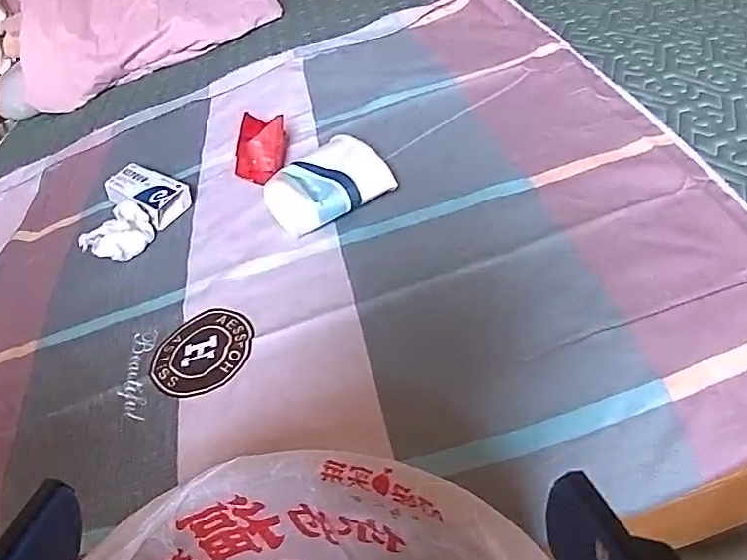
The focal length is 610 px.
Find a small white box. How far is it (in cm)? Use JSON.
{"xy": [165, 198], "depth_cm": 57.3}
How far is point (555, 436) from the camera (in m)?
0.299
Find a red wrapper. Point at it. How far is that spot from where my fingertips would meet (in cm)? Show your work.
Where the fingertips would meet: at (324, 483), depth ≈ 12.9 cm
Red wrapper: at (258, 157), depth ≈ 55.9 cm
Ahead = object depth − fingertip depth = 55.9 − 12.9 = 43.0 cm
Right of the fingertips ≈ -5.9 cm
Down from the fingertips ≈ -18.5 cm
Total distance = √(ahead² + right² + down²) = √(43.0² + (-5.9)² + (-18.5)²) = 47.2 cm
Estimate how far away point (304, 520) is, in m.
0.270
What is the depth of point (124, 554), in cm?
26.8
